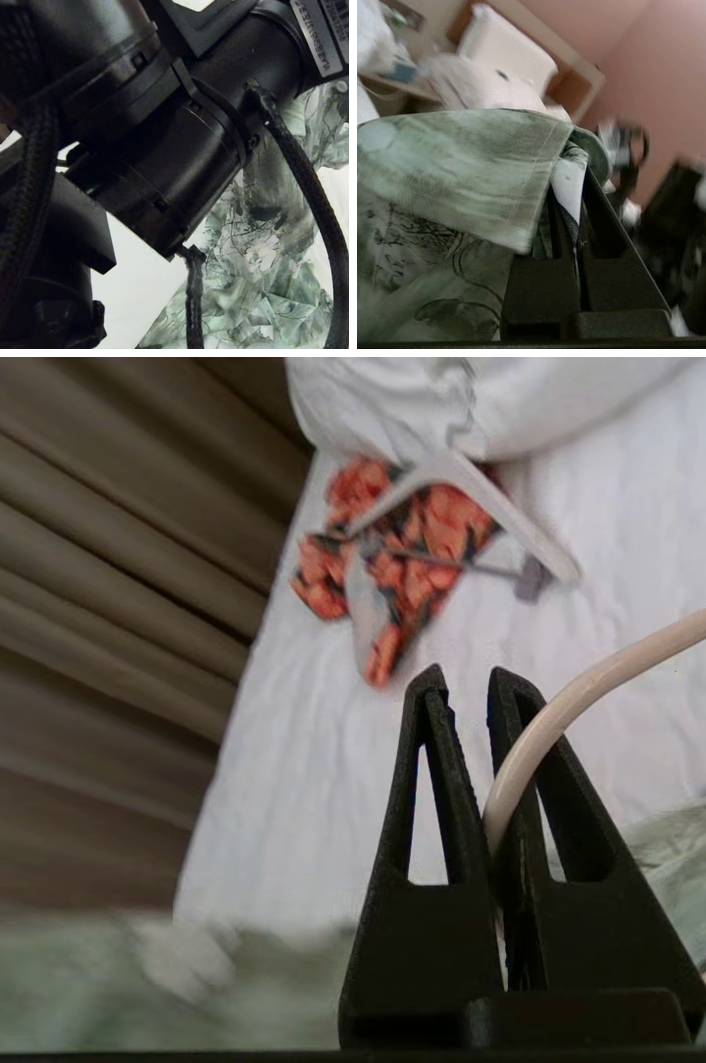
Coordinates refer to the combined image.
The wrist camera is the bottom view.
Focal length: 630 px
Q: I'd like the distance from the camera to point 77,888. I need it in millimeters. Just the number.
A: 1546
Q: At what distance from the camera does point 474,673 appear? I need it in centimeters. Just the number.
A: 67.8
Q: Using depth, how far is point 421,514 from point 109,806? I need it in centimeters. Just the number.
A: 112.0
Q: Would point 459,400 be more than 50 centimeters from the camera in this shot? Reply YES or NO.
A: YES.
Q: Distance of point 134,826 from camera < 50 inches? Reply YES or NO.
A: NO.
